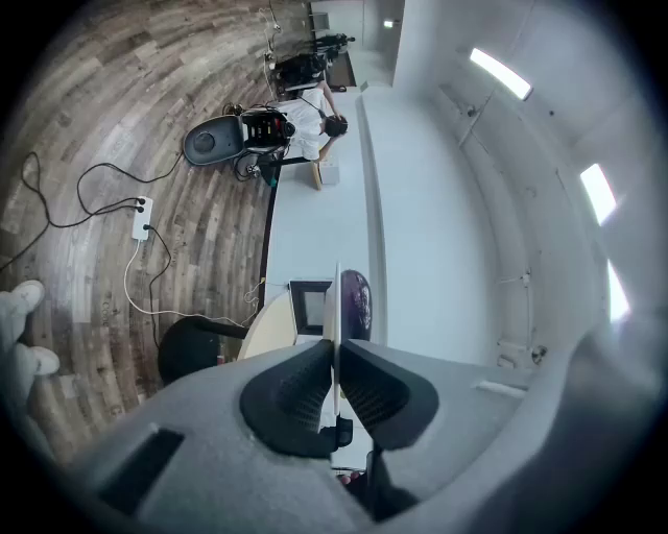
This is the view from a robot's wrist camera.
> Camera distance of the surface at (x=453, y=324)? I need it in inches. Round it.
Approx. 57 inches.
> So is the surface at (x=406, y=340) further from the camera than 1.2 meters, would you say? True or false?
True.
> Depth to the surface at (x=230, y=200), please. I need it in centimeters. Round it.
Approx. 129 centimeters.
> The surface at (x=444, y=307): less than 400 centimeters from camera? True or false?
True.
